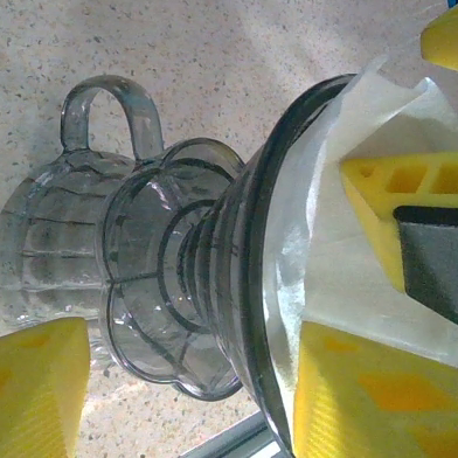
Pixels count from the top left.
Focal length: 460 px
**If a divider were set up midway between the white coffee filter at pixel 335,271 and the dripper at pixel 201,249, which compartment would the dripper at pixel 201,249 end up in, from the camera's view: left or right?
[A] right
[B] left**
B

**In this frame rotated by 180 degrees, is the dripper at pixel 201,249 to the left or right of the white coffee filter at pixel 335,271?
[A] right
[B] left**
A

